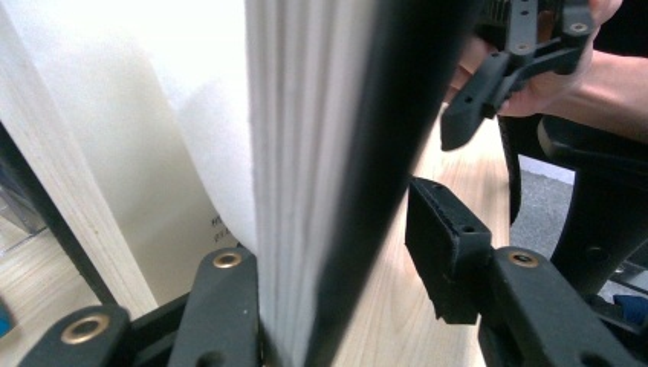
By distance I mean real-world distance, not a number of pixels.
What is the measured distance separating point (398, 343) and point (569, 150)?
26.2cm

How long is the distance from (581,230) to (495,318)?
1.344ft

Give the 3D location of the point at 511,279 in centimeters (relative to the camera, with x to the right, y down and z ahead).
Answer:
(3.5, 1.8, 6.1)

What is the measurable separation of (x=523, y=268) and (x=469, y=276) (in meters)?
0.011

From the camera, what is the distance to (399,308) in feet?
0.718

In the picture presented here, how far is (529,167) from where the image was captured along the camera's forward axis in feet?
5.052

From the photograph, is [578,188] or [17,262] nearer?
[17,262]

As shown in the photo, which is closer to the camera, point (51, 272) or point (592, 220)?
point (51, 272)

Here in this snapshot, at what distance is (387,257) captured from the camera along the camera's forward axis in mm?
249

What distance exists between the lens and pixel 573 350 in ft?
0.159

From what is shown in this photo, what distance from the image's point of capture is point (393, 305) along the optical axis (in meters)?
0.220

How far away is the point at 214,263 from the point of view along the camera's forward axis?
0.222 ft

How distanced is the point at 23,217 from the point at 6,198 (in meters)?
0.023

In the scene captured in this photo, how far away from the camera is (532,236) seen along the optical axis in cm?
123.3

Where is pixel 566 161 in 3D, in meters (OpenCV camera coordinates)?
(0.240, -0.022, 0.327)

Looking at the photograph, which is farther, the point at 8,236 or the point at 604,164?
the point at 604,164

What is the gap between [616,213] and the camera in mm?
345
